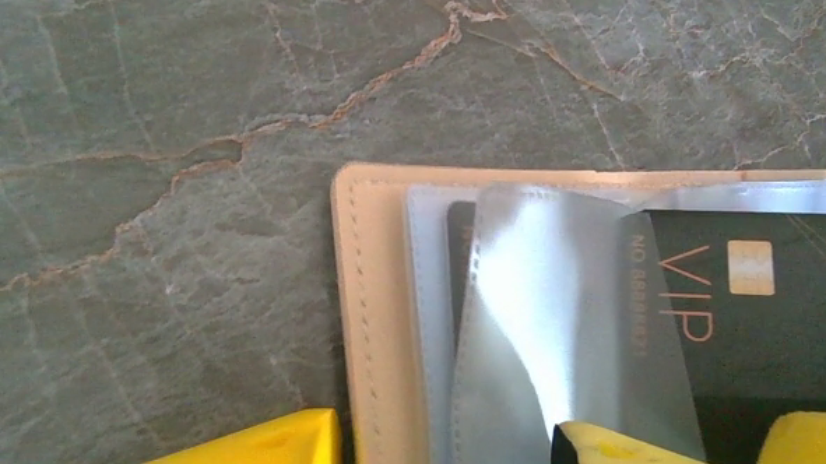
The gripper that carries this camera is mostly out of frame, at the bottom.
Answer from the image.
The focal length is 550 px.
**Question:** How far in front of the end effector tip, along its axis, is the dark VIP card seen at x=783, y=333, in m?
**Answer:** 0.020 m forward.

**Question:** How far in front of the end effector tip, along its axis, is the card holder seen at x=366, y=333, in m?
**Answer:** 0.008 m forward.

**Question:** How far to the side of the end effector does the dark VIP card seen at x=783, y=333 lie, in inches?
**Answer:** Roughly 2.6 in right.

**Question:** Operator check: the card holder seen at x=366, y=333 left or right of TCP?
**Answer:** left

